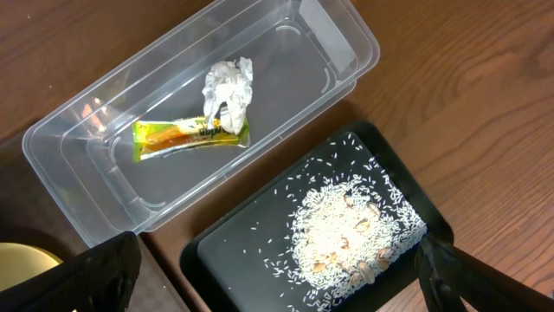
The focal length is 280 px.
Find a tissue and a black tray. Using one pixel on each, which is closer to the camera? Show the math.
Tissue: pixel (228, 87), depth ~ 31.4 cm
Black tray: pixel (226, 272), depth ~ 34.7 cm
Comparison: 31.4 < 34.7
Answer: tissue
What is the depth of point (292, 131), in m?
0.349
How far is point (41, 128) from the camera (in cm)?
24.3
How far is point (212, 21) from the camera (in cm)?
27.2
